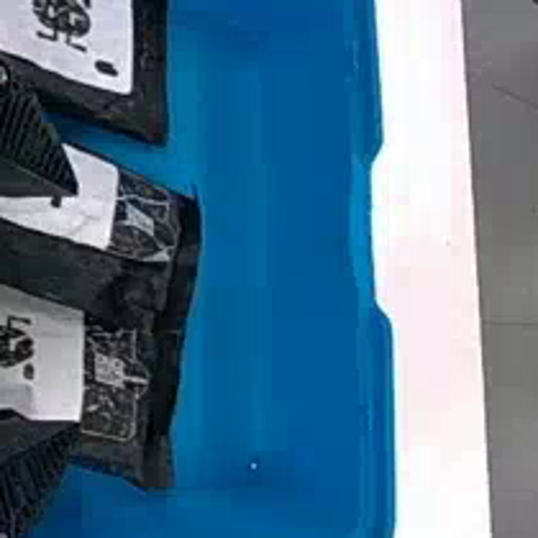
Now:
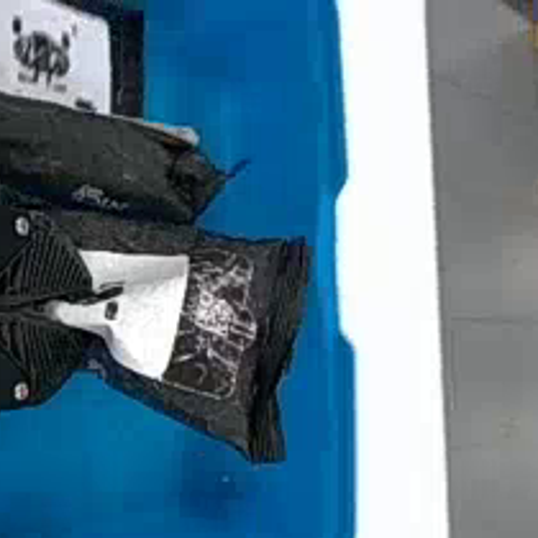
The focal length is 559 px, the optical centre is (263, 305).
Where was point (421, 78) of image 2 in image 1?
[458, 55]
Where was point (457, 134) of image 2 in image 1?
[491, 135]
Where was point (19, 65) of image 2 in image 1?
[38, 22]
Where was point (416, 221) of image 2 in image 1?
[454, 203]
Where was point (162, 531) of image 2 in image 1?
[186, 516]
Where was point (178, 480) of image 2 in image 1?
[203, 465]
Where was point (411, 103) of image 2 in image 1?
[448, 81]
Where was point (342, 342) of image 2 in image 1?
[378, 317]
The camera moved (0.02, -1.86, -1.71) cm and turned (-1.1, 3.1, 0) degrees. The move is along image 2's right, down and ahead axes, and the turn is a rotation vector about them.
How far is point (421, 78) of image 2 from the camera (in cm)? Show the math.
Same point in image 1: (458, 55)
Lens distortion: small
With the camera's turn undone = (458, 55) rotated by (1.1, -3.1, 0) degrees = (426, 46)
Shift in y = 46 - 78 = -32 px
Pixels from centre = 46 - 305 = -259 px
Depth = (focal length · move down - pixels from centre · move ahead) / shift = (559 · (-1.86) - (-259) · (-1.71)) / (-32) = (-1039.74 - 442.89) / (-32) = -1482.63 / (-32) = 46.3 cm
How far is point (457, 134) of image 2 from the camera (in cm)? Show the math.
Same point in image 1: (491, 135)
Lens distortion: small
With the camera's turn undone = (491, 135) rotated by (1.1, -3.1, 0) degrees = (458, 127)
Shift in y = 127 - 134 = -7 px, too small to triangulate
Depth by eye ≈ 182.0 cm
